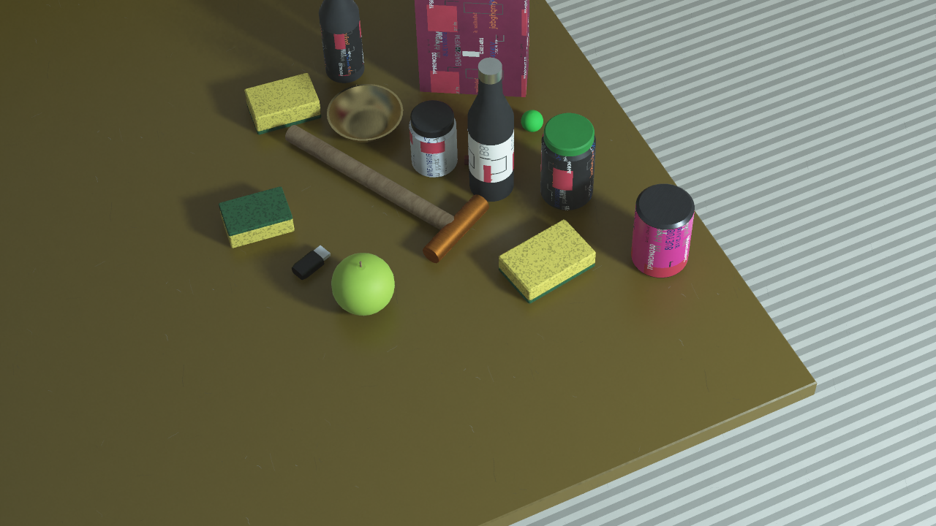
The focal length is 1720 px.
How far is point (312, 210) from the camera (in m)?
2.306
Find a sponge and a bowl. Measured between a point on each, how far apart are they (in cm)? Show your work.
Sponge: pixel (546, 261), depth: about 220.9 cm
Bowl: pixel (365, 112), depth: about 240.4 cm
Offset in the image plane: about 32.1 cm
Depth offset = 240.4 - 220.9 = 19.5 cm
Distance = sqrt(offset in the image plane^2 + depth offset^2) = sqrt(32.1^2 + 19.5^2) = 37.6 cm
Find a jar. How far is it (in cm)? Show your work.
Pixel: (433, 139)
Edges: (431, 100), (435, 176)
Size in pixels = sqrt((435 - 431)^2 + (176 - 100)^2) = 76 px
Physical size: about 10.6 cm
Depth = focal length * physical size / size in pixels = 1720 * 10.6 / 76 = 239.9 cm
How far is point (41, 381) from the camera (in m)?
2.148
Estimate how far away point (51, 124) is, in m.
2.407
